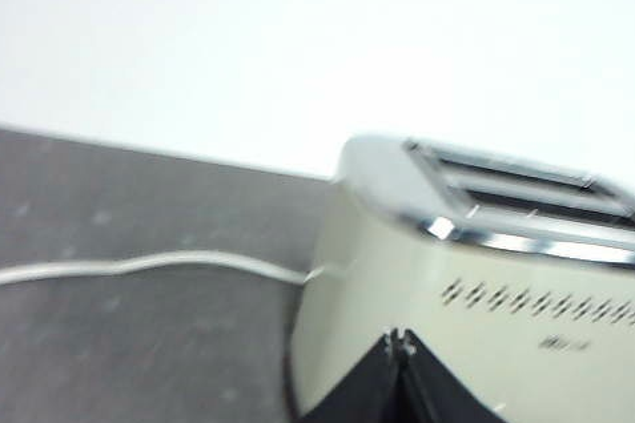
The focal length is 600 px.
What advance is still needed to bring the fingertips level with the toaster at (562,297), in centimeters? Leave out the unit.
17.3
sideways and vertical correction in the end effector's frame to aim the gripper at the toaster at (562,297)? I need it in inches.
right by 3.4, then down by 3.0
